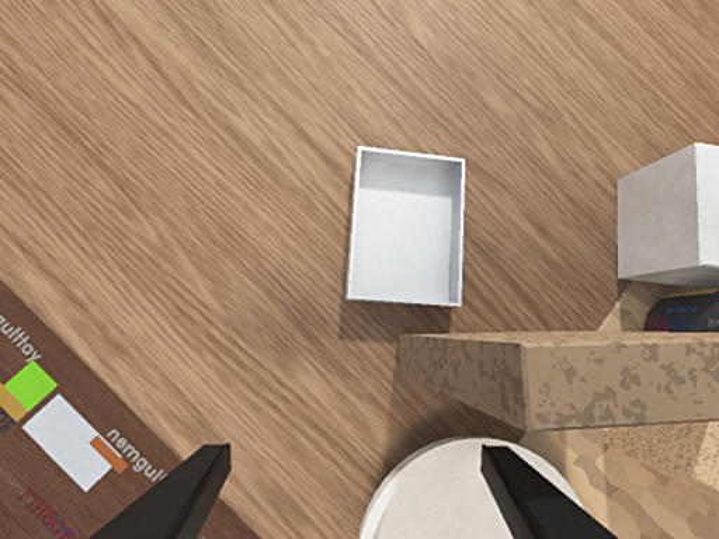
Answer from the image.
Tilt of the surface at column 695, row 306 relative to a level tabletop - 89°
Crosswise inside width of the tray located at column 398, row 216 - 5cm
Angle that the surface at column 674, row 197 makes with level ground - 90°
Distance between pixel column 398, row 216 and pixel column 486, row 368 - 12cm
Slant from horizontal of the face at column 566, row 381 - 0°
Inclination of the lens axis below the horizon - 79°
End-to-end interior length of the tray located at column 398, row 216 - 7cm
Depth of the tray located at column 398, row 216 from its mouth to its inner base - 1cm
